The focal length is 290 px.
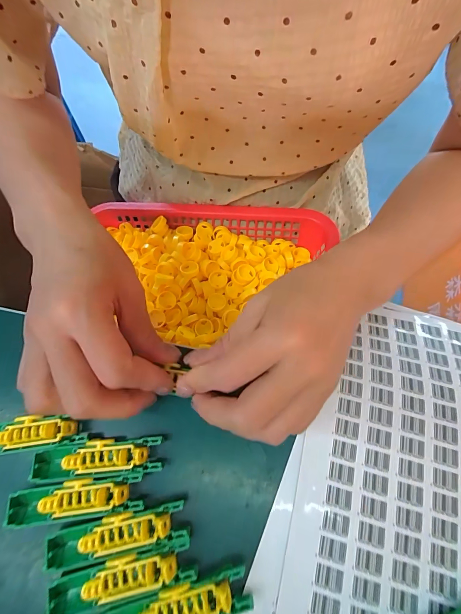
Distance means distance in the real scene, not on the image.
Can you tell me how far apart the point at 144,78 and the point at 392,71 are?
148mm

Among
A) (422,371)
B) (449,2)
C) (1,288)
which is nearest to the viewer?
(449,2)

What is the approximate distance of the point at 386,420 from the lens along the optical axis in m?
0.189

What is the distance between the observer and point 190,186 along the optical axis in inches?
12.49

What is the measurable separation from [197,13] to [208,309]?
0.219 metres

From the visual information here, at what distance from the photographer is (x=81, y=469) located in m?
0.174

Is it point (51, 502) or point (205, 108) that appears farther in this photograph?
point (205, 108)

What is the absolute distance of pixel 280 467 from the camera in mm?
183

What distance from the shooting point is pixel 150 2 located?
0.460 ft

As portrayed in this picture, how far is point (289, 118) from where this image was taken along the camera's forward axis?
23.2 cm

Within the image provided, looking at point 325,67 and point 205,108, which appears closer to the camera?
point 325,67

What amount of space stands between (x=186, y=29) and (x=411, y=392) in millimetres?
256

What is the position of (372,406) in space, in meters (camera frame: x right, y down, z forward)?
(0.093, 0.065, 0.192)

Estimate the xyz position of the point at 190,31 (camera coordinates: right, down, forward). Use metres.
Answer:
(-0.022, -0.149, 0.159)

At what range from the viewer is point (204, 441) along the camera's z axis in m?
0.189

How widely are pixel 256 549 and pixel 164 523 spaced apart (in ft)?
0.183

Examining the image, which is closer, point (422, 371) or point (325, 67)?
point (325, 67)

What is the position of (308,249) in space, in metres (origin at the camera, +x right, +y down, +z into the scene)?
(0.086, -0.063, 0.323)

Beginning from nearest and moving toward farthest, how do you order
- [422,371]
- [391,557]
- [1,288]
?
1. [391,557]
2. [422,371]
3. [1,288]

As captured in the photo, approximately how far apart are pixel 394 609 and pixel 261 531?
0.077m

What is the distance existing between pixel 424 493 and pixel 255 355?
13.6 centimetres

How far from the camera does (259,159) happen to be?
276 millimetres

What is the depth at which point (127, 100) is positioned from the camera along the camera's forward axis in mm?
203
